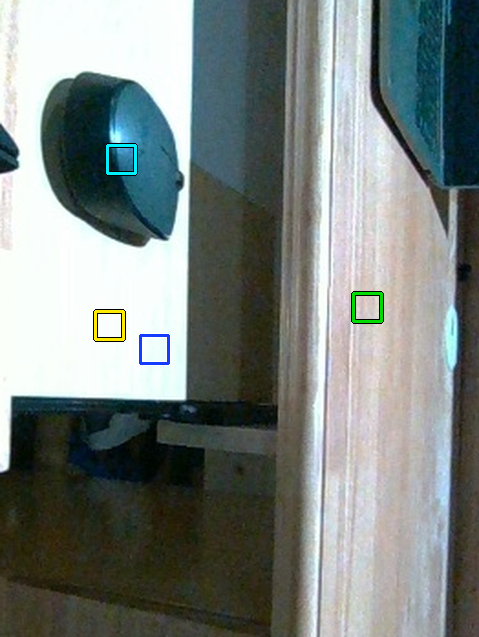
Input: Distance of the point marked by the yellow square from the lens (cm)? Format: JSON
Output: {"value_cm": 33.4}
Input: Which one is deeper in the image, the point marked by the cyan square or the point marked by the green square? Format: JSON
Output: {"value": "point marked by the green square"}
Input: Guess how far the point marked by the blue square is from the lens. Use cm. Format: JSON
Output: {"value_cm": 37.0}
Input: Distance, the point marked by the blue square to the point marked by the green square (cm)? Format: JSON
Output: {"value_cm": 15.2}
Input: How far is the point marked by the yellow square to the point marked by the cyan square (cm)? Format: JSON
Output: {"value_cm": 7.7}
